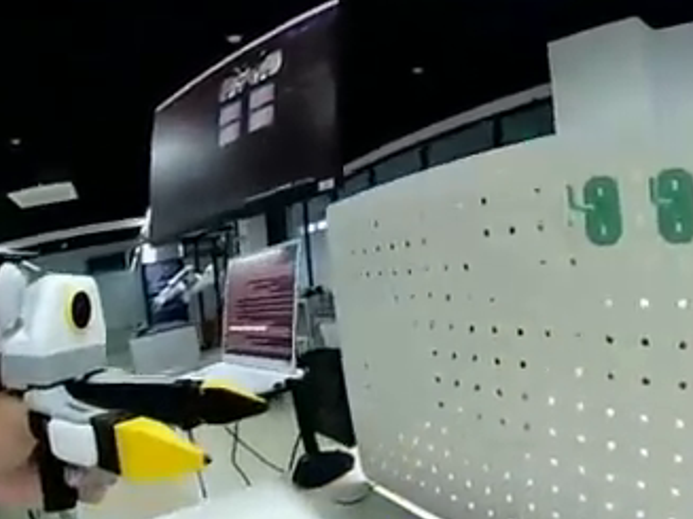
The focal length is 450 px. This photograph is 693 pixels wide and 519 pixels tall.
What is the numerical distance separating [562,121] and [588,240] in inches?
113.17

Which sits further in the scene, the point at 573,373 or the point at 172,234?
the point at 172,234

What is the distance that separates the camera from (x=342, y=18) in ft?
2.342

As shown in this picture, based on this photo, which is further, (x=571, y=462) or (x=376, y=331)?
(x=376, y=331)

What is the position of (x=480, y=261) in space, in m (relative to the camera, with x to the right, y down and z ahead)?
(0.105, 0.001, 0.346)

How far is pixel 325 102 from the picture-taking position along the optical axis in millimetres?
708

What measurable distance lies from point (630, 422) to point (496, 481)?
155 mm

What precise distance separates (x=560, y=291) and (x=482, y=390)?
12.1 centimetres

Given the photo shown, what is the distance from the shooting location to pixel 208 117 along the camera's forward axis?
0.908m

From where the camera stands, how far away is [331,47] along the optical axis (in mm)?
712

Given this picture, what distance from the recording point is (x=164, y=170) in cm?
101.4

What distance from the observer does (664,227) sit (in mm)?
212

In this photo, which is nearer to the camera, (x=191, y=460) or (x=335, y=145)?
(x=191, y=460)

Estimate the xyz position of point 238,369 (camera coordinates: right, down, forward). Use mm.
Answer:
(-245, 224, 945)

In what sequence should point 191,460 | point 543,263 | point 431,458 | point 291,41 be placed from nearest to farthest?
point 191,460
point 543,263
point 431,458
point 291,41

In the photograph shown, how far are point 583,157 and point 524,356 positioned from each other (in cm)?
15.5

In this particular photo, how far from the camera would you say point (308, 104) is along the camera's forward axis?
2.394 feet

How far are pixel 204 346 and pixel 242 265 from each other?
397.4cm

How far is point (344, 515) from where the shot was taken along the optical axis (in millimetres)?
491

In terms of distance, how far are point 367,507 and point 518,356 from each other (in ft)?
1.049

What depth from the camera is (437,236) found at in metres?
0.389

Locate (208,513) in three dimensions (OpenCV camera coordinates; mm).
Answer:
(-221, 330, 542)

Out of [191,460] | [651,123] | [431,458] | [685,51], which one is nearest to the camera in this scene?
[191,460]
